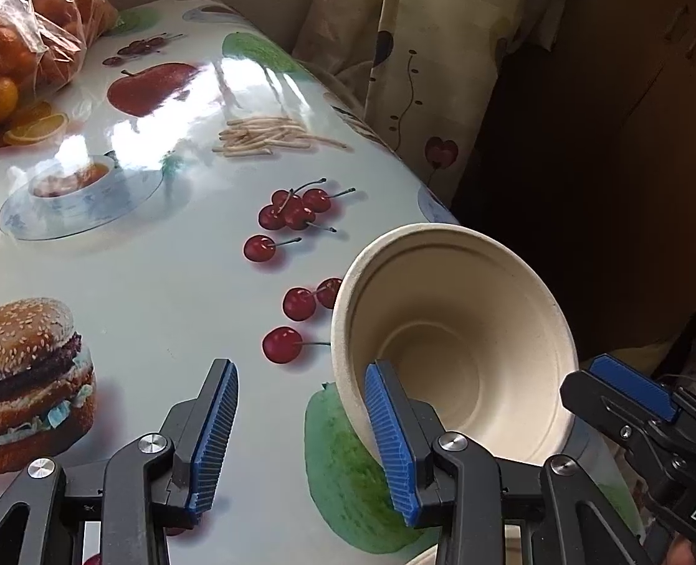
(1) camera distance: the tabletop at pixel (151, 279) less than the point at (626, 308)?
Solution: yes
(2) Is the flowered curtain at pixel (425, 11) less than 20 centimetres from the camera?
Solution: no
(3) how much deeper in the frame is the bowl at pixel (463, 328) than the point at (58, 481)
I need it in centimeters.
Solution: Close to 15.4 centimetres.
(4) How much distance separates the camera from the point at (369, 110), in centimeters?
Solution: 41.3 centimetres.
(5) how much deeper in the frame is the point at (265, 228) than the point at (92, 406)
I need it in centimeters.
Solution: The point at (265, 228) is farther by 8.2 centimetres.
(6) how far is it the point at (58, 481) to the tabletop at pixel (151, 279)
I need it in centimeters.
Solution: About 13.5 centimetres apart.
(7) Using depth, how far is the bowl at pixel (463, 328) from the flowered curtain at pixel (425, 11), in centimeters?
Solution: Straight line: 34.1 centimetres.
